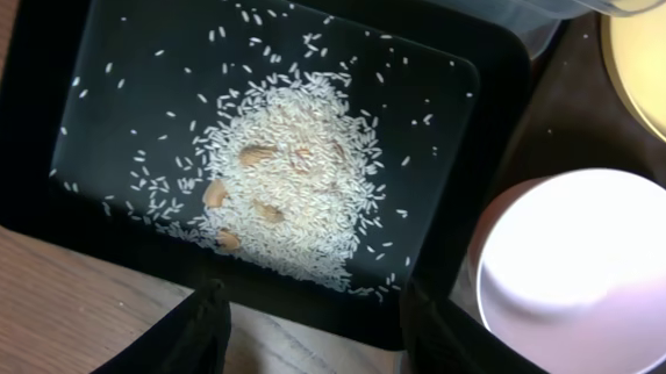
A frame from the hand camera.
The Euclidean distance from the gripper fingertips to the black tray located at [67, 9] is 230 millimeters.
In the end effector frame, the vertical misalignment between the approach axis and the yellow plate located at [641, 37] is 43 millimeters up.
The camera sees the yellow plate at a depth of 225 millimeters.
